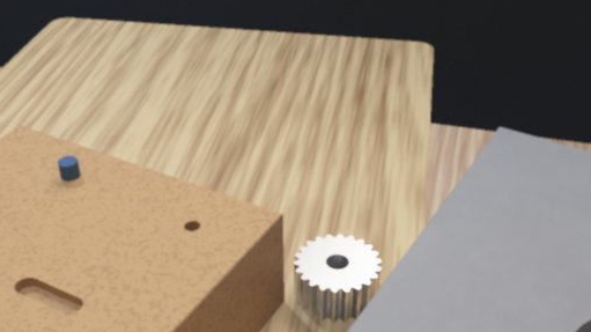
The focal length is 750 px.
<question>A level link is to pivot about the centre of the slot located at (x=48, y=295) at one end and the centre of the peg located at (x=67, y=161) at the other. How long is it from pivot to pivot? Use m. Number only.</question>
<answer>0.07</answer>
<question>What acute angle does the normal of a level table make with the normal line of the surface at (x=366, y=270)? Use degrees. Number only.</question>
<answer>0</answer>
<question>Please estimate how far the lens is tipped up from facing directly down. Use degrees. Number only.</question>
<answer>56</answer>
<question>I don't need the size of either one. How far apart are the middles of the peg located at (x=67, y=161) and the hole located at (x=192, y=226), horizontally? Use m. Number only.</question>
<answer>0.06</answer>
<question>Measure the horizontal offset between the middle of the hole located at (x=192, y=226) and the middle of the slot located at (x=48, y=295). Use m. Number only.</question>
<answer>0.05</answer>
